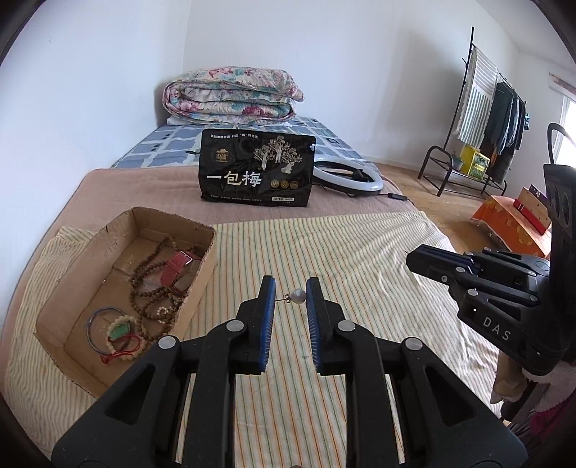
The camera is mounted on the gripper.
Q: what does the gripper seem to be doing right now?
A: holding a small pearl-like piece of jewelry
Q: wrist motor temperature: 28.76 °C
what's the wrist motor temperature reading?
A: 28.76 °C
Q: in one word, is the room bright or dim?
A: bright
Q: Let me check the distance from the folded floral quilt at 232,95 to the object at 175,268. Tell me briefly.
A: approx 104.8 cm
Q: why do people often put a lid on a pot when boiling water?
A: the lid traps heat so the water boils faster.
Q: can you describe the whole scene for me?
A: a black two-fingered gripper is reaching over a bed covered with a striped sheet, with an open cardboard box of beads and bracelets on the left and a black printed bag further back. behind that there's a folded floral blanket on a blue patterned surface. a clothes rack stands by the wall on the right, and part of another black gripper device is visible at the right edge.
Q: Please determine how far apart the striped sheet at 360,259 and the pearl stud earring at 298,296 are. Tell me briefly.
A: Somewhere around 27.8 cm.
